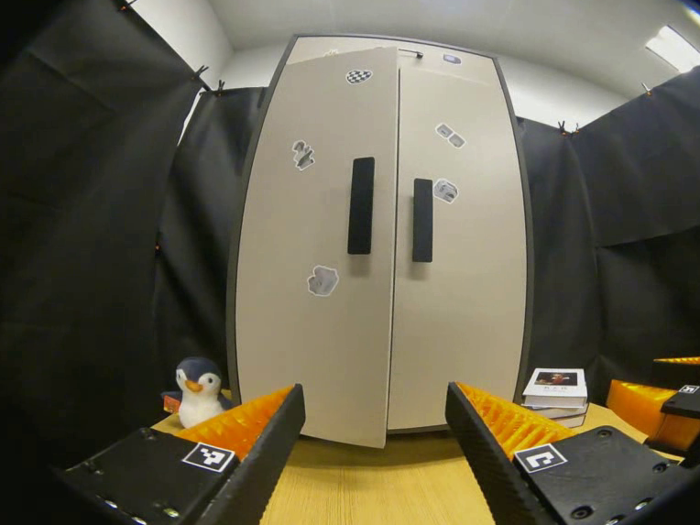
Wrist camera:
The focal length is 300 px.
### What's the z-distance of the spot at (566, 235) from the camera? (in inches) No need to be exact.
It's 37 in away.

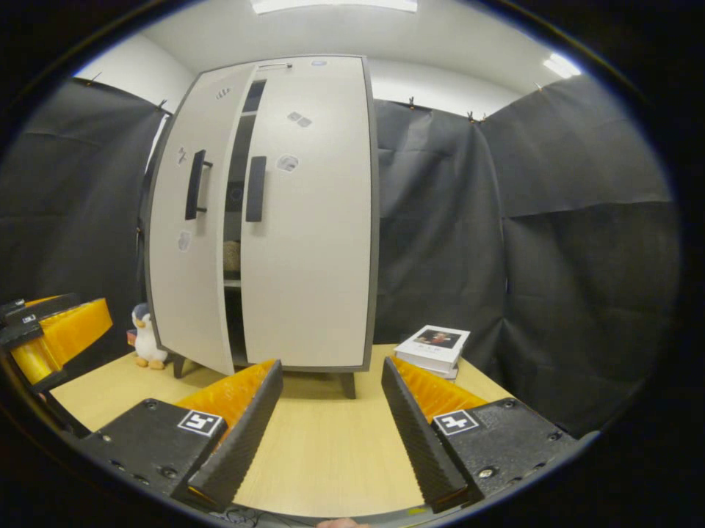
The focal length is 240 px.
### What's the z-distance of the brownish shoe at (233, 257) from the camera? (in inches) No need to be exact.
It's 16 in away.

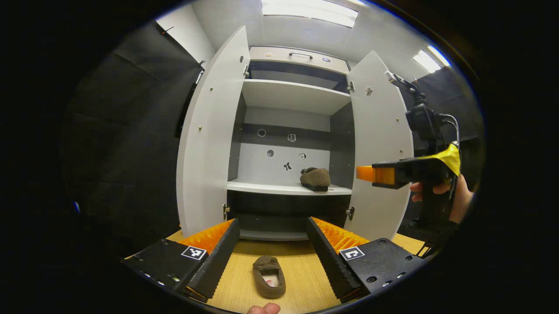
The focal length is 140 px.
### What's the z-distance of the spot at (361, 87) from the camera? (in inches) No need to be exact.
It's 16 in away.

